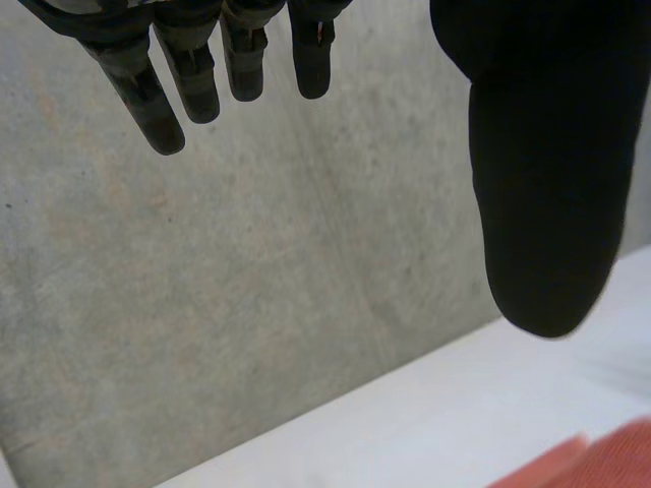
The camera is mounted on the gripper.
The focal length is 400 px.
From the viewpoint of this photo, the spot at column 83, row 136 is 0.592 metres away.
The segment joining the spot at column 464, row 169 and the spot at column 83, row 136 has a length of 0.637 metres.
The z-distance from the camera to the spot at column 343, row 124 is 0.688 metres.
